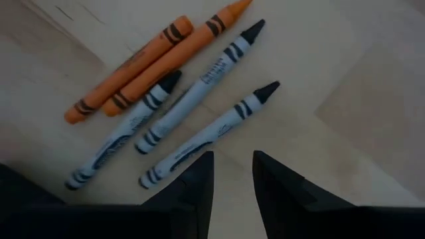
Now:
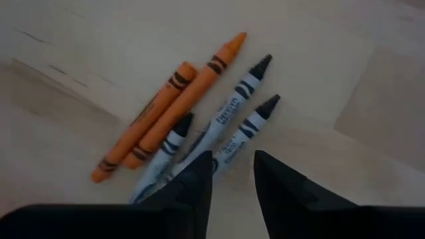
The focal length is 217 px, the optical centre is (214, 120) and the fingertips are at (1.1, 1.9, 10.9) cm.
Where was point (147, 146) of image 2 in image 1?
[128, 95]
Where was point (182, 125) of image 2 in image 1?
[168, 81]
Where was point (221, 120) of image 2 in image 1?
[205, 79]
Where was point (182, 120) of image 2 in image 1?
[170, 76]
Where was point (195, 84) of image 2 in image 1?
[189, 41]
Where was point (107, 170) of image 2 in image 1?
[84, 112]
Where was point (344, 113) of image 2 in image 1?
[326, 100]
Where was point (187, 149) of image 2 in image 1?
[168, 106]
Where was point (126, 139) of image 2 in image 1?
[108, 84]
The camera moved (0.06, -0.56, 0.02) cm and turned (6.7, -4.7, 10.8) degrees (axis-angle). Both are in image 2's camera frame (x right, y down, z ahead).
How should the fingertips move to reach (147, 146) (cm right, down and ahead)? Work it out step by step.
Same point in image 1: (128, 95)
Lens distortion: small
Corrected for the turn = (128, 95) rotated by (-6.7, 4.7, -10.8) degrees = (147, 135)
Disparity in y = 135 - 146 = -11 px
Pixels from centre = 135 - 120 = 15 px
Depth = (focal length · move down - pixels from centre · move ahead) / disparity = (217 · (-0.56) - 15 · 0.02) / (-11) = (-121.52 - 0.3) / (-11) = -121.82 / (-11) = 11.1 cm
Right of the camera = (x - centre x) · depth / focal length = (147 - 214) · 11.1 / 217 = -3.4 cm
Down from the camera = (y - centre y) · depth / focal length = (146 - 120) · 11.1 / 217 = 1.3 cm
From the fingertips = (right, down, depth) - fingertips = (-3.4, 1.3, 11.1) - (1.1, 1.9, 10.9) = (-4.5, -0.6, 0.2) cm
Is that point where the fingertips would close? maybe
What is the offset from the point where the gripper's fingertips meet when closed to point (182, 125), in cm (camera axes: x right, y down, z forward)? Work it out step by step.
Same point in image 1: (168, 81)
Lens distortion: small
Corrected for the turn = (168, 81) rotated by (-6.7, 4.7, -10.8) degrees = (183, 114)
Disparity in y = 114 - 125 = -11 px
Pixels from centre = 114 - 120 = -6 px
Depth = (focal length · move down - pixels from centre · move ahead) / disparity = (217 · (-0.56) - (-6) · 0.02) / (-11) = (-121.52 - (-0.12)) / (-11) = -121.4 / (-11) = 11.0 cm
Right of the camera = (x - centre x) · depth / focal length = (182 - 214) · 11.0 / 217 = -1.6 cm
Down from the camera = (y - centre y) · depth / focal length = (125 - 120) · 11.0 / 217 = 0.3 cm
From the fingertips = (right, down, depth) - fingertips = (-1.6, 0.3, 11.0) - (1.1, 1.9, 10.9) = (-2.7, -1.6, 0.1) cm
Is that point where the fingertips would close? maybe
